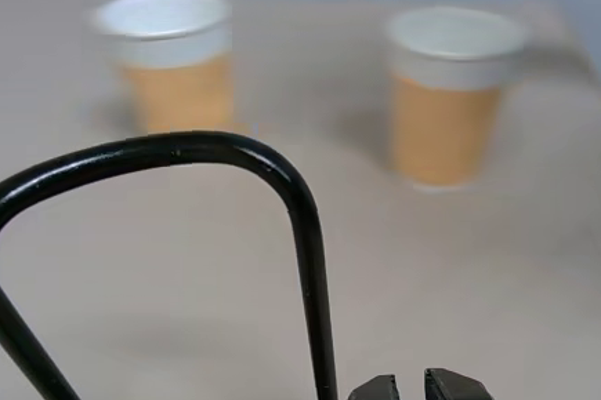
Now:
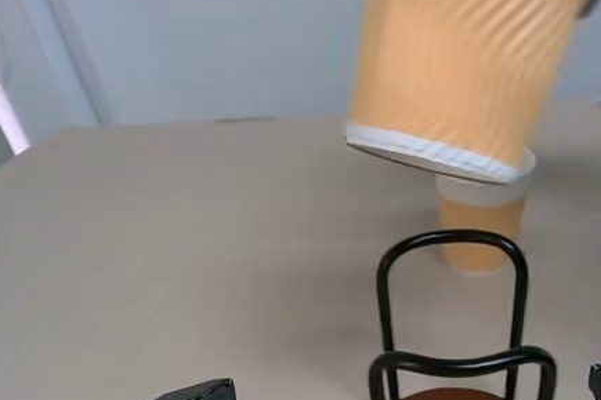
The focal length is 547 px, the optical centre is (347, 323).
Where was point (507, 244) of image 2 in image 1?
moved
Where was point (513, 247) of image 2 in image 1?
moved
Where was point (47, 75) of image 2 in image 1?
out of view
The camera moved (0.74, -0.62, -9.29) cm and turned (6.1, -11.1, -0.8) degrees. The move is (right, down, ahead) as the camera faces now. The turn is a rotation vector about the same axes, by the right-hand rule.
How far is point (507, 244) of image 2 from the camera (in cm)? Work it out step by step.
Match in image 1: it moved, so can't triangulate
Depth by eye ≈ 24.7 cm
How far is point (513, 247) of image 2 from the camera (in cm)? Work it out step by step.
Match in image 1: it moved, so can't triangulate
Depth by eye ≈ 24.6 cm
